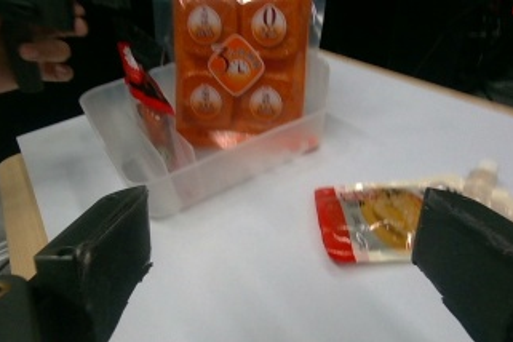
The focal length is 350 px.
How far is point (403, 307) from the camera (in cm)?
23.8
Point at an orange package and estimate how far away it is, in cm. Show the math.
Location: (242, 39)
Edges: (176, 74), (304, 74)
Span in pixels = 304 - 176 = 128 px
Actual span ≈ 14.4 cm
Distance from the camera = focal length * actual span / span in pixels = 350 * 14.4 / 128 = 39.4 cm
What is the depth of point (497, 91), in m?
1.69
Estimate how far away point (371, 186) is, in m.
0.33
